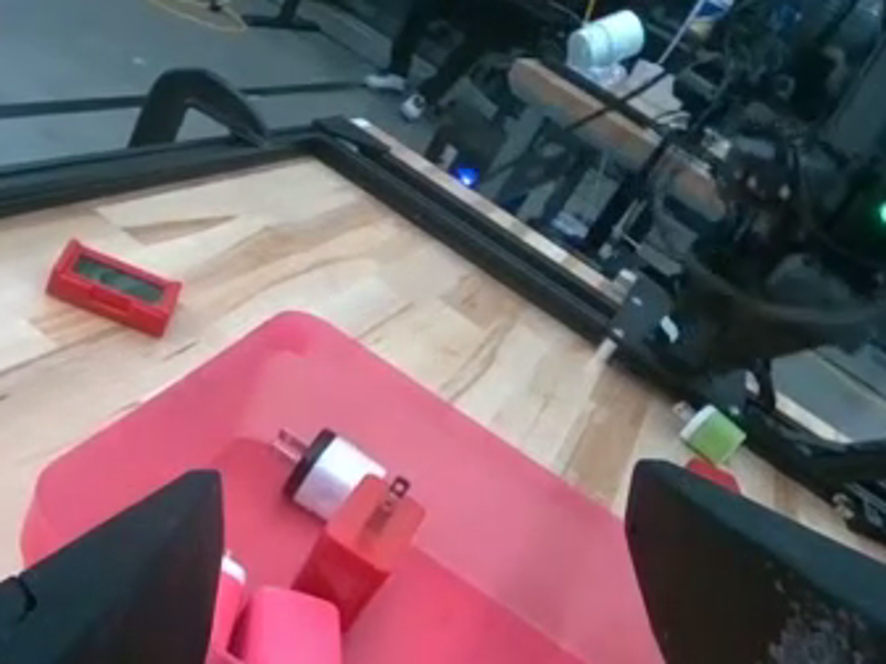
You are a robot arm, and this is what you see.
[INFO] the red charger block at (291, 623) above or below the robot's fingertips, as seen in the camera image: Below.
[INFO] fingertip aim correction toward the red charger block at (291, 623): 33mm to the left; 122mm down.
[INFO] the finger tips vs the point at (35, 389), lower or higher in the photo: Lower.
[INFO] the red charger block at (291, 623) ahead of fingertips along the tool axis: 136mm.
